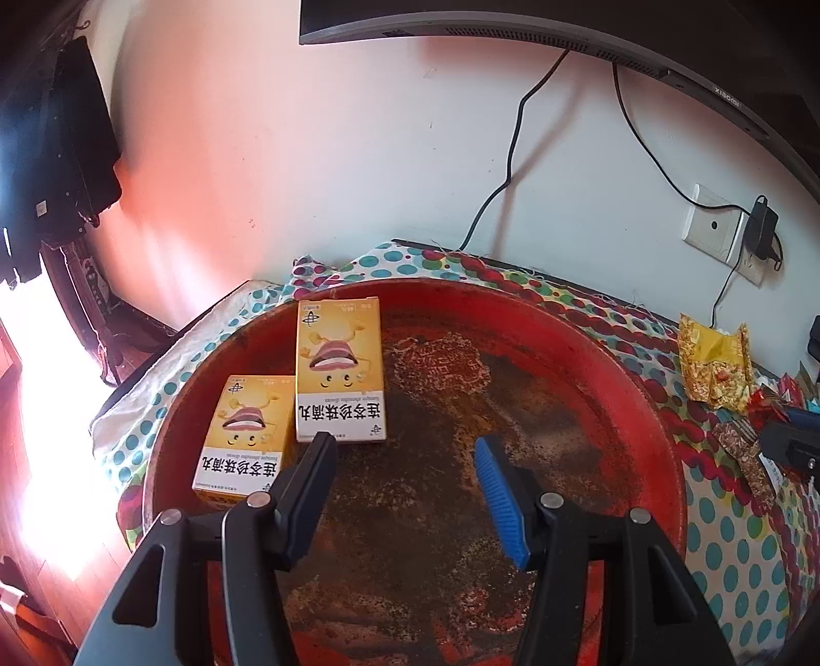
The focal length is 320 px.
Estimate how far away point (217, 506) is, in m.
0.14
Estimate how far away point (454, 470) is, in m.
0.18
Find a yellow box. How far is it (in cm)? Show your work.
Position in the image: (340, 373)
Opposite edges: (337, 299), (341, 439)
Size in pixels = √((341 − 337)² + (439 − 299)²) = 140 px
Real size ≈ 8.4 cm
Distance = focal length × real size ÷ size in pixels = 320 × 8.4 ÷ 140 = 19.2 cm
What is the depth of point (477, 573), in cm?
13.3
